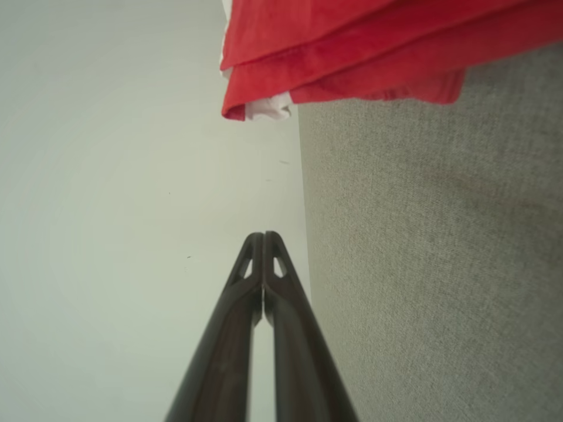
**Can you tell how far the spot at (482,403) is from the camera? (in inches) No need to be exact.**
It's about 5 in away.

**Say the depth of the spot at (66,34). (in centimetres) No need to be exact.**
Roughly 40 cm.

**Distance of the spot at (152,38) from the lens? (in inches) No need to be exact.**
The spot at (152,38) sits about 17 in away.

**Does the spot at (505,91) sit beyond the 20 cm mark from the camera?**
no

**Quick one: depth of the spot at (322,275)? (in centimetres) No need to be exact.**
The depth is 36 cm.

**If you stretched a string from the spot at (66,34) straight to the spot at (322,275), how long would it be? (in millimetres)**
I'd say 508 mm.

